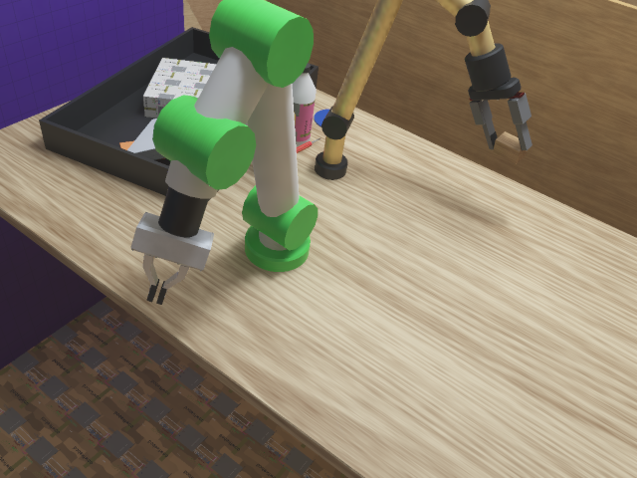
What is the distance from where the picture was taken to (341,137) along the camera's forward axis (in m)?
1.274

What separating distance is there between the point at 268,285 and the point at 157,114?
0.607m

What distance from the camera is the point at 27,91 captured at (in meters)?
1.521

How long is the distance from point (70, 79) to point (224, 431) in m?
1.139

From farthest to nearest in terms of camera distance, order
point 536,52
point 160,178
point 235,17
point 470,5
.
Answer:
1. point 536,52
2. point 160,178
3. point 470,5
4. point 235,17

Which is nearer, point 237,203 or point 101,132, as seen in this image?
point 237,203

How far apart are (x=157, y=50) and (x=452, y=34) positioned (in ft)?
2.616

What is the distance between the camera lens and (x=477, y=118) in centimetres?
120.0

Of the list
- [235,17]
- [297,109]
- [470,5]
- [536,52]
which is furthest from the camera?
[536,52]

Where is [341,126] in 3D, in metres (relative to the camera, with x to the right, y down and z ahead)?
(0.050, -0.239, 1.257)

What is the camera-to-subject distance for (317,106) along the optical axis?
62.59 inches

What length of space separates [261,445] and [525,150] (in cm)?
120.1

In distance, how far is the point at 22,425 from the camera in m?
1.791

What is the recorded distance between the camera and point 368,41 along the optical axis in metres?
1.130

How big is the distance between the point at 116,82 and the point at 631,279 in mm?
1260

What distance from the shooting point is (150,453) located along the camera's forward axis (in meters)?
1.774

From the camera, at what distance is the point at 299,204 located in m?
1.053

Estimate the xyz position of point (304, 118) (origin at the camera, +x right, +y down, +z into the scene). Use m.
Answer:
(-0.034, -0.285, 1.384)

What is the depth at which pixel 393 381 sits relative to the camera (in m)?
0.969

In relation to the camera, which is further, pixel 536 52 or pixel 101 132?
pixel 536 52

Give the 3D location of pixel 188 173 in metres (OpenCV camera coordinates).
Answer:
(-0.177, -0.089, 0.803)

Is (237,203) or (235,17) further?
(237,203)

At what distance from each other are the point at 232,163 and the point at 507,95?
0.582 m
